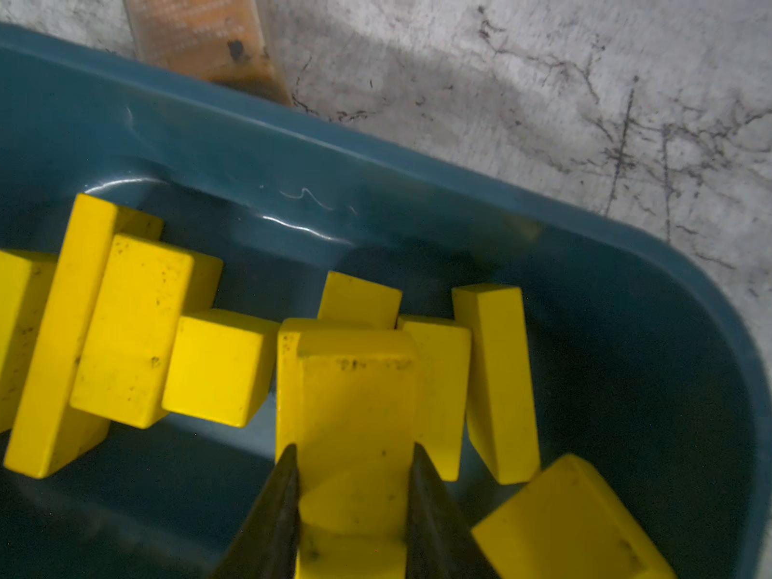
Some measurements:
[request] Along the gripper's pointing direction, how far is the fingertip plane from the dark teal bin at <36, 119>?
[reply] 4.5 centimeters
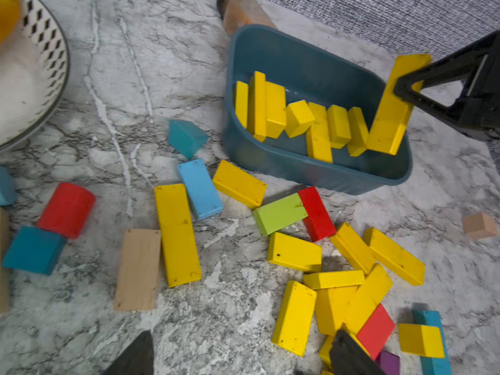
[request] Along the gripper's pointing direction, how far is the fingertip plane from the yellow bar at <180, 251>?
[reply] 11.3 centimeters
